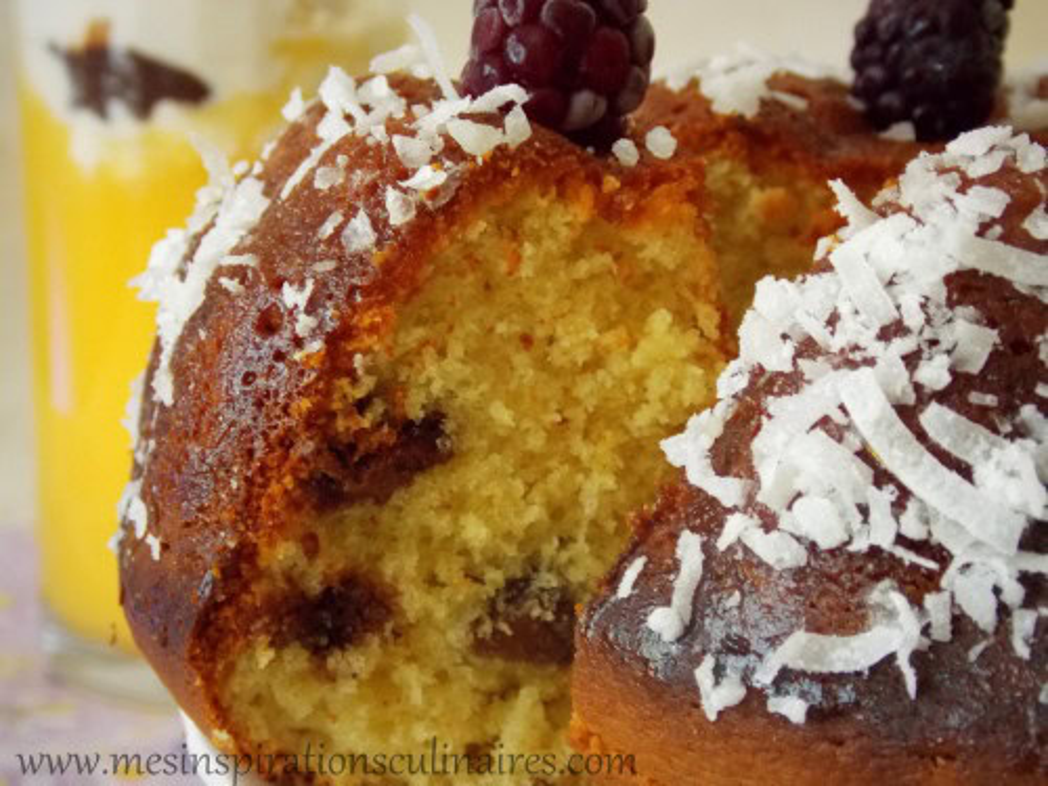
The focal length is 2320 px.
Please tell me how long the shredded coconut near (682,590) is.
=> Estimated 12 mm.
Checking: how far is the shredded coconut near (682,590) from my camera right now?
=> It's about 255 mm away.
